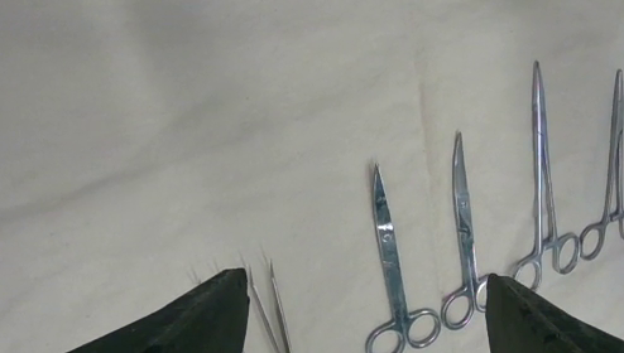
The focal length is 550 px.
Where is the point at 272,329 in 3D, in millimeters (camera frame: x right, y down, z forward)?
(-21, 85, 301)

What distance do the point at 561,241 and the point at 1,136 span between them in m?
0.337

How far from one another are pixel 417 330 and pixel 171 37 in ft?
0.742

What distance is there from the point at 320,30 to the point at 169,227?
0.383ft

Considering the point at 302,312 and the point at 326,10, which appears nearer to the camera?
the point at 326,10

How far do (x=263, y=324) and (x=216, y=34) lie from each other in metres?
0.152

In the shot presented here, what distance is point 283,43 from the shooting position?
26.0 cm

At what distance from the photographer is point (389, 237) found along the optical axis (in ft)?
1.026

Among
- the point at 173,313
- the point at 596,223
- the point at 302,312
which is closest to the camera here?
the point at 173,313

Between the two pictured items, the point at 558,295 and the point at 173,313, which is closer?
the point at 173,313

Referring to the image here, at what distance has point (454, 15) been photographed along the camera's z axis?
0.289m

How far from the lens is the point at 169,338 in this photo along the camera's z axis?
9.5cm

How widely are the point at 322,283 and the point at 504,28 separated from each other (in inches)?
6.95

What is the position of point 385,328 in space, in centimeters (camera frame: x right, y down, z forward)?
(4.6, 9.4, 33.1)

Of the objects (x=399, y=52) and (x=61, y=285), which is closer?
(x=61, y=285)

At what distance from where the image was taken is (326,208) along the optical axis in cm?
29.3

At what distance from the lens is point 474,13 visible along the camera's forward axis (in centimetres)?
29.3

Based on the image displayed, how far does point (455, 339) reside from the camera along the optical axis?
0.359 metres

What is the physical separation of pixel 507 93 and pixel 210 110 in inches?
6.83

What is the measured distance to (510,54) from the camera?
0.310 m

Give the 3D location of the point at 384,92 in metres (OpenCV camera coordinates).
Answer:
(0.039, -0.044, 0.286)

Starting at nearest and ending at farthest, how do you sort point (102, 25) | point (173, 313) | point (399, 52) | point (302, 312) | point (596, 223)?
point (173, 313)
point (102, 25)
point (399, 52)
point (302, 312)
point (596, 223)

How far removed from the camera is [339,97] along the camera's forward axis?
0.278m
